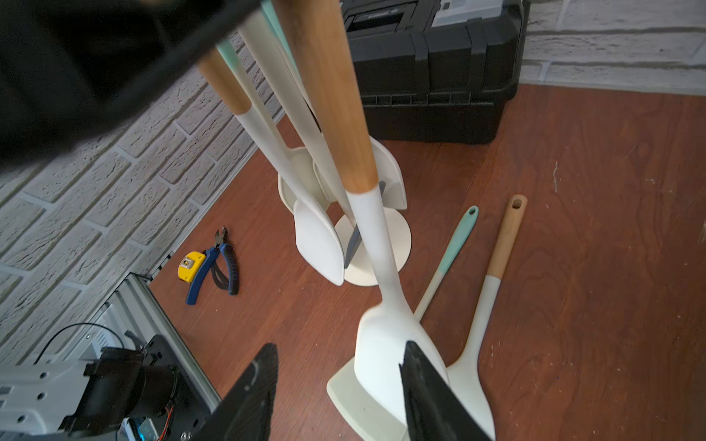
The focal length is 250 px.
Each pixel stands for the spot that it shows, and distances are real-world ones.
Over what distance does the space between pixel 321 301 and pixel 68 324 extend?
586mm

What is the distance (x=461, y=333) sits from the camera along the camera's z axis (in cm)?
31.2

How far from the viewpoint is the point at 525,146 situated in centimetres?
40.4

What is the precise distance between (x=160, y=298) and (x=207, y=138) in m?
0.37

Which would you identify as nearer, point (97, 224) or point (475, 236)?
point (475, 236)

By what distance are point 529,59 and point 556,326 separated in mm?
414

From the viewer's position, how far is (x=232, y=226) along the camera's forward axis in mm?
551

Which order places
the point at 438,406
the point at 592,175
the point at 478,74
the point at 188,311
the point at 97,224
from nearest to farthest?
the point at 438,406 < the point at 478,74 < the point at 592,175 < the point at 188,311 < the point at 97,224

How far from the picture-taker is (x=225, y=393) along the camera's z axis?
37.8cm

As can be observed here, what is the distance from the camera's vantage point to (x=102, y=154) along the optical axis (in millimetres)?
495

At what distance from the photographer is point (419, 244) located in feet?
1.26

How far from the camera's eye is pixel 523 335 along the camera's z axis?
0.955 feet

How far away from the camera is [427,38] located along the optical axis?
330 mm

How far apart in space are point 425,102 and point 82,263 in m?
0.74

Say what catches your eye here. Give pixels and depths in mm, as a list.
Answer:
- spatula [355, 114]: 94 mm

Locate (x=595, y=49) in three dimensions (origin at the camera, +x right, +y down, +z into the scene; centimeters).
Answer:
(39.5, -24.1, 38.3)

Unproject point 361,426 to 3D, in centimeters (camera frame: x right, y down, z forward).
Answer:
(2.2, 20.6, 26.1)

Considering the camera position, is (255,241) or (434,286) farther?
(255,241)
